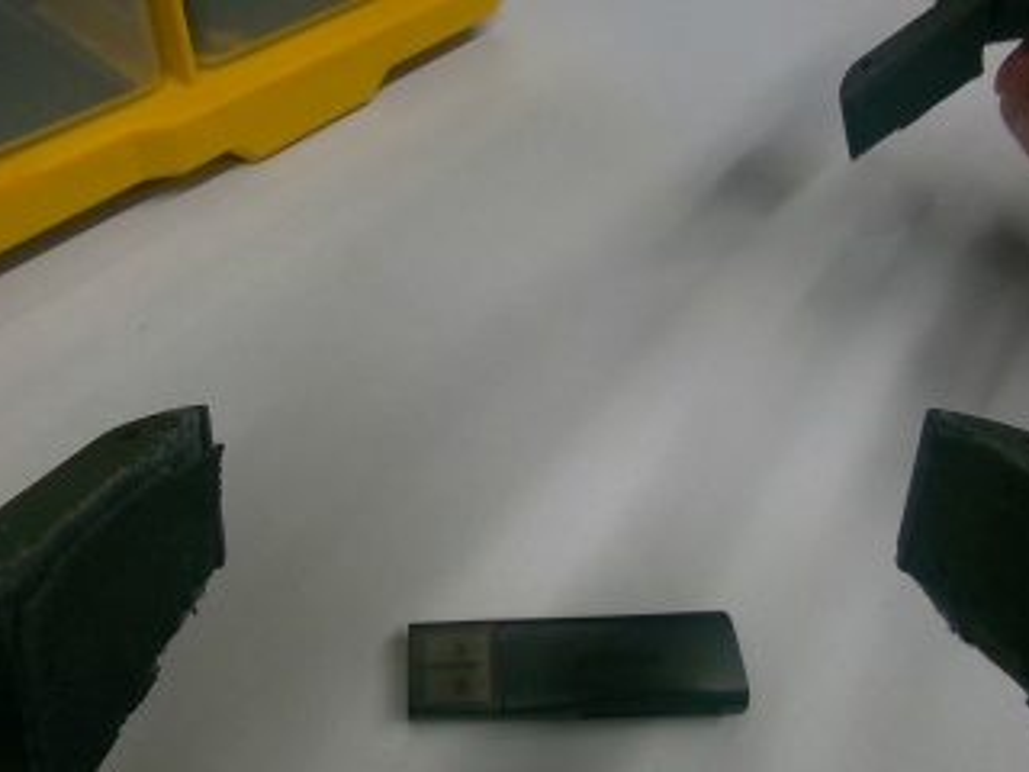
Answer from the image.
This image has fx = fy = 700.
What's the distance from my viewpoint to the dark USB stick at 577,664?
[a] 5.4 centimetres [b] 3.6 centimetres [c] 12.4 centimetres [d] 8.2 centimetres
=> [c]
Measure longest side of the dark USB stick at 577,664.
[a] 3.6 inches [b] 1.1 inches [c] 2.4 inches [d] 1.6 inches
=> [c]
